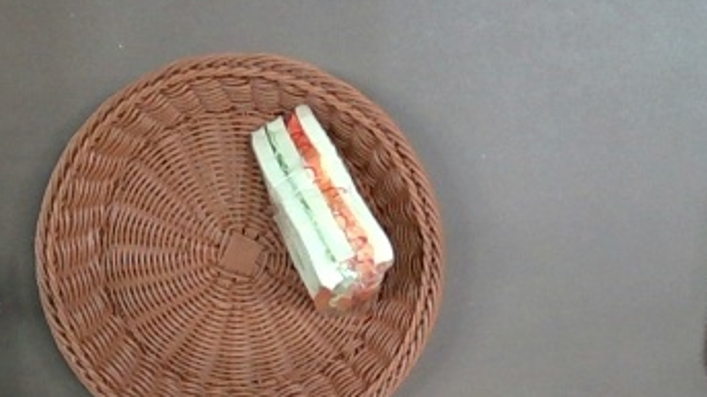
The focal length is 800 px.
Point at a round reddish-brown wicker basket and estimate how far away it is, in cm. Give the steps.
Pixel: (179, 309)
Edges: (38, 256), (442, 256)
Span in the image = 442 - 38 = 404 px
Physical span: about 29.1 cm
Depth = focal length * physical span / span in the image = 800 * 29.1 / 404 = 57.6 cm
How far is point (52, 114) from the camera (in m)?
0.61
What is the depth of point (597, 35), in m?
0.59
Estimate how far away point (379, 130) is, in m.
0.56
